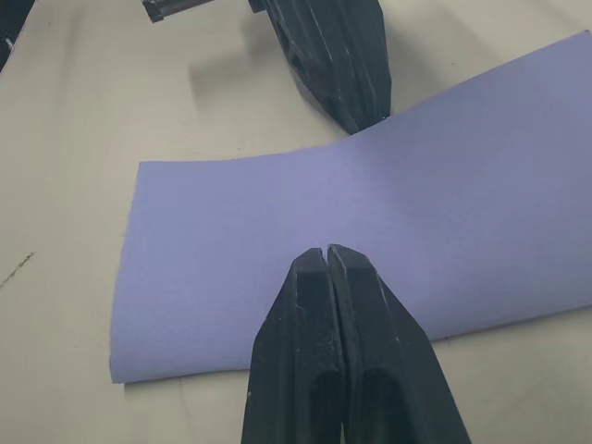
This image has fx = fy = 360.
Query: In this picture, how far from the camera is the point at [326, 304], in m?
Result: Approximately 0.068 metres.
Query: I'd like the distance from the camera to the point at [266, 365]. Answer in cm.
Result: Looks like 6.1 centimetres.
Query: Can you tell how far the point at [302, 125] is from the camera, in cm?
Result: Roughly 14.1 centimetres from the viewpoint.
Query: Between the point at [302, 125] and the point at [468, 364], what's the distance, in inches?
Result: Close to 3.9 inches.
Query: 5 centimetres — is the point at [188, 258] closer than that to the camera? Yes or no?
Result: no
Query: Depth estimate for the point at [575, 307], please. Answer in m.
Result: It's roughly 0.087 metres from the lens.
